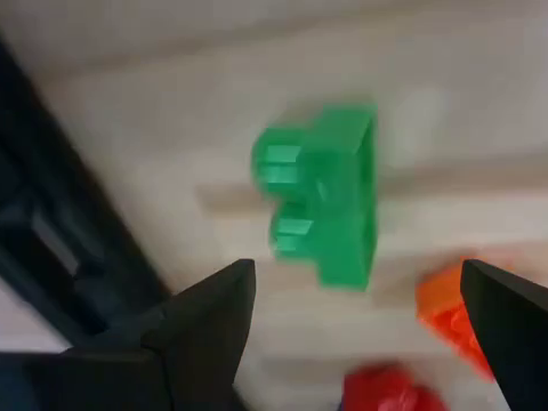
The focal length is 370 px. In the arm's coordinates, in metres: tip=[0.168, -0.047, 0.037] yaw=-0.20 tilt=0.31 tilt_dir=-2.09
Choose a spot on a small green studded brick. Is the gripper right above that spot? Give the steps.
Small green studded brick: at (322, 195)
Going straight down, the gripper lands at: (362, 237)
Offset right in the image ≈ -0.013 m
Offset up in the image ≈ 0.015 m
Image right, in the arm's axes = (cos(yaw), sin(yaw)) = (cos(-0.20), sin(-0.20)) = (0.980, -0.199)
Image up, in the arm's axes = (-sin(yaw), cos(yaw)) = (0.199, 0.980)
Move = offset right · image right + offset up · image up = -0.013 · (0.980, -0.199) + 0.015 · (0.199, 0.980) = (-0.010, 0.017) m
New position = tip + move = (0.168, -0.047) + (-0.010, 0.017) = (0.158, -0.030) m
Distance to move = √((-0.010)² + 0.017²) = 0.01972 m
Lined up (within 0.02 m)? 0.01972 < 0.02, so yes
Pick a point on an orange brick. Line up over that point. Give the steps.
Orange brick: at (450, 311)
Going straight down, the gripper lands at: (362, 237)
Offset right in the image ≈ 0.041 m
Offset up in the image ≈ -0.051 m
Image right, in the arm's axes = (cos(yaw), sin(yaw)) = (cos(-0.20), sin(-0.20)) = (0.980, -0.199)
Image up, in the arm's axes = (-sin(yaw), cos(yaw)) = (0.199, 0.980)
Move = offset right · image right + offset up · image up = 0.041 · (0.980, -0.199) + (-0.051) · (0.199, 0.980) = (0.030, -0.058) m
New position = tip + move = (0.168, -0.047) + (0.030, -0.058) = (0.198, -0.105) m
Distance to move = √(0.030² + (-0.058)²) = 0.065 m
Lined up already (within 0.02 m)? 0.065 ≥ 0.02, so no
